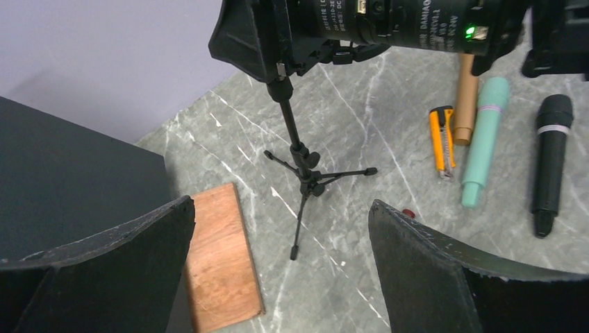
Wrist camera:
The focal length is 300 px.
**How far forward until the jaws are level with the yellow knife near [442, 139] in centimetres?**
Along the gripper's pointing direction, the yellow knife near [442, 139] lies ahead of the fingertips by 27.4 centimetres.

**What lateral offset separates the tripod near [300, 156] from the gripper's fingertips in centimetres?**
The sideways correction needed to align the end effector with the tripod near [300, 156] is 1.2 centimetres right.

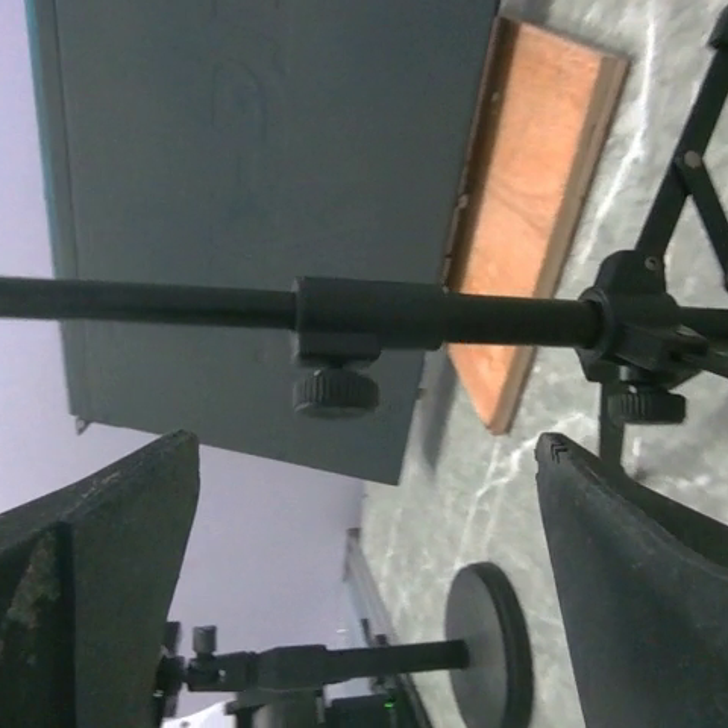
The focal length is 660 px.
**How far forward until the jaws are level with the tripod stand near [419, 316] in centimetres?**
Along the gripper's pointing direction, the tripod stand near [419, 316] lies ahead of the fingertips by 4.0 centimetres.

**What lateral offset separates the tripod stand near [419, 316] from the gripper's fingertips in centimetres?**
The sideways correction needed to align the end effector with the tripod stand near [419, 316] is 1.3 centimetres right.

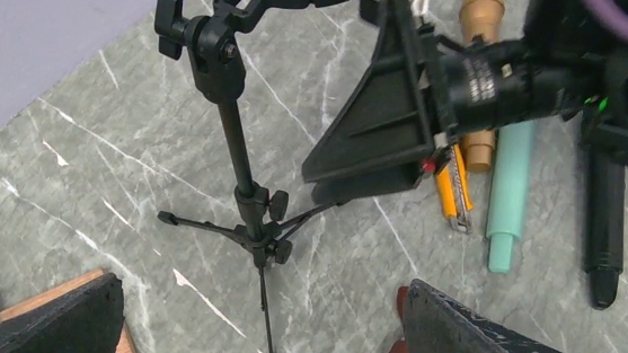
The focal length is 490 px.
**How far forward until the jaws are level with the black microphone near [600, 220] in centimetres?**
Along the gripper's pointing direction, the black microphone near [600, 220] lies ahead of the fingertips by 22.0 centimetres.

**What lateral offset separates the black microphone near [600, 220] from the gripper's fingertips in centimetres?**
The sideways correction needed to align the end effector with the black microphone near [600, 220] is 30.7 centimetres right.

